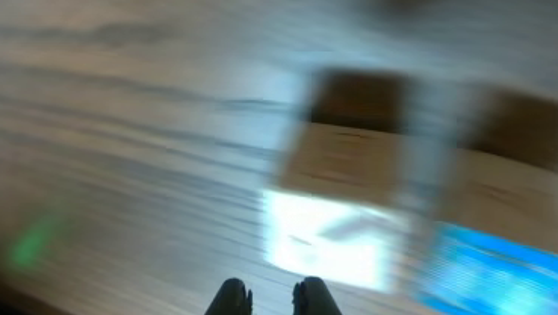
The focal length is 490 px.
- closer to camera: pixel 455,117 or pixel 106,153?
= pixel 455,117
- Tell me how far it is between pixel 62,306 and pixel 106,153. Give it in cm. Just the number.
= 12.6
- When you look at this photo, can you tell me which of the two, pixel 121,17 or pixel 142,286, is positioned farther away from the camera that took it?
= pixel 142,286
